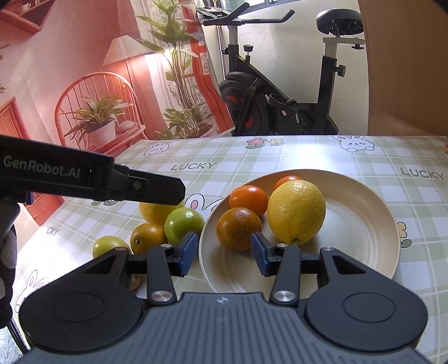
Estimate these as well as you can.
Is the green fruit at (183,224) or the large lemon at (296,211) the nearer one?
The large lemon
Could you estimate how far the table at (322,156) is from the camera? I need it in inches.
12.1 in
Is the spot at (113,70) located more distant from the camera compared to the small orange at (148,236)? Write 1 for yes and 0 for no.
1
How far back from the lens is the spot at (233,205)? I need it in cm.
22.2 cm
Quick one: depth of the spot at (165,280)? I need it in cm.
6.5 cm
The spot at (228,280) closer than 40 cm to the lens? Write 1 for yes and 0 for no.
1
